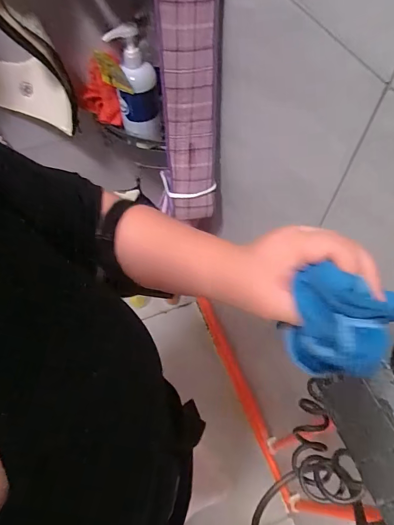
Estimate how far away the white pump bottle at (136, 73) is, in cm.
64.9
